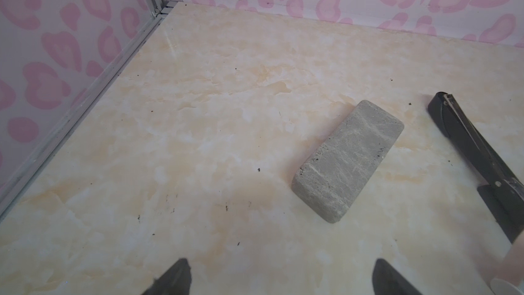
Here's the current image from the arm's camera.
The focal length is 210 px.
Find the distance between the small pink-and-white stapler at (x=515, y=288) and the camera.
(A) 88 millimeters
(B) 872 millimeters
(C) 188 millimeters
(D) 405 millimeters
C
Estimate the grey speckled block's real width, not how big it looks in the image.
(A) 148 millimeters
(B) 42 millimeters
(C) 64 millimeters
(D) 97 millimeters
C
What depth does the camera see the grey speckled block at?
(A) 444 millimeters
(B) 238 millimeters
B
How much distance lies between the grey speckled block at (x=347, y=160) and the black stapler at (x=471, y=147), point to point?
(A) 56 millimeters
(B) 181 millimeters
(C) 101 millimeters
B
